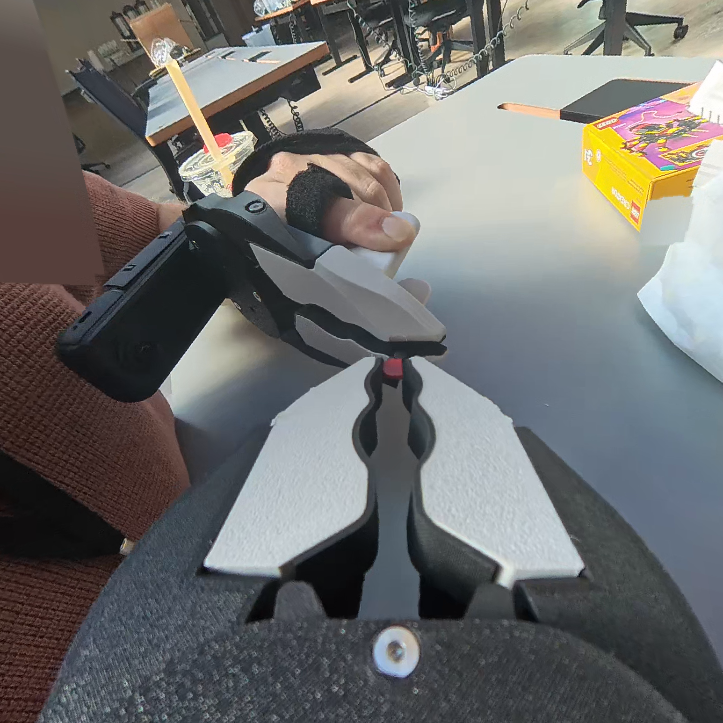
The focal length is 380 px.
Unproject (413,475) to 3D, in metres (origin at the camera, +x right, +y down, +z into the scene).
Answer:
(0.036, 0.077, 0.244)

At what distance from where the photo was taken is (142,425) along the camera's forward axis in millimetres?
274

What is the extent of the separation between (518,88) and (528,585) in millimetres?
778

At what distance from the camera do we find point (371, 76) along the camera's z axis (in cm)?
458.2

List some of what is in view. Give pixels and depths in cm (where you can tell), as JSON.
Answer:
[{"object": "table", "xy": [529, 282], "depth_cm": 32.1}, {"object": "drink cup", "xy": [210, 166], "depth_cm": 45.4}, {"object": "yellow lego box", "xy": [626, 156], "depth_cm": 30.9}, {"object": "brown sleeve", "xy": [43, 404], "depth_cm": 20.9}, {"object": "black notebook", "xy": [626, 97]}]

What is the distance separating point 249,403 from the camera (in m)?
0.36

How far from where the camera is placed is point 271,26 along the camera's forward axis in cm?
551.4

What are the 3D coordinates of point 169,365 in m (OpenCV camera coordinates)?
(-0.101, 0.003, 0.212)

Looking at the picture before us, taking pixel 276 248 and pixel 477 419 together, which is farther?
pixel 276 248

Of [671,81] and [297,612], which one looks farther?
[671,81]

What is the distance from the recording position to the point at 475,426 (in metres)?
0.09

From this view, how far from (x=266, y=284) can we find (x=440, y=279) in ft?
0.72

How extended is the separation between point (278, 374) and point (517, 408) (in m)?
0.22

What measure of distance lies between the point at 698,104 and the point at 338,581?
0.34 metres

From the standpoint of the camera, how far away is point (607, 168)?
0.34 meters

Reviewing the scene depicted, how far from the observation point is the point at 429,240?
0.43m

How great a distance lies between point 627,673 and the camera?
4.2cm

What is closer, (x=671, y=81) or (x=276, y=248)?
(x=276, y=248)
